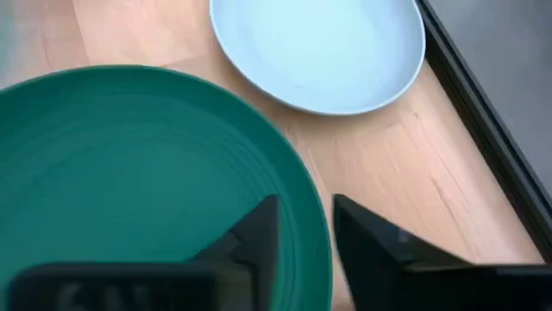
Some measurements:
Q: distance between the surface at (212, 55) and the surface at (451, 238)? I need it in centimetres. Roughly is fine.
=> 25 cm
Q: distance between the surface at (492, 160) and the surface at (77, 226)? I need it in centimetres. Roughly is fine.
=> 34 cm
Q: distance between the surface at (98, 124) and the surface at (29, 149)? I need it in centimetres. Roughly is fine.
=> 4 cm
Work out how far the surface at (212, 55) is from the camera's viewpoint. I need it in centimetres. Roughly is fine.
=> That's 24 cm.
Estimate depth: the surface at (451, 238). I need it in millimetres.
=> The camera is 230 mm from the surface at (451, 238).
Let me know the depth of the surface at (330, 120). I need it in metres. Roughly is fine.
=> Around 0.24 m.
